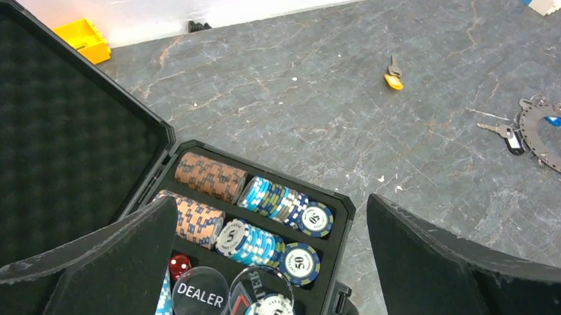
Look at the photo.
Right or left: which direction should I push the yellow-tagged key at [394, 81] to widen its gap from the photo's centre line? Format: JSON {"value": "right"}
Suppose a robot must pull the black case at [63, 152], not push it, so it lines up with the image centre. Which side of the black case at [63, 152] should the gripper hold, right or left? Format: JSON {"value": "right"}
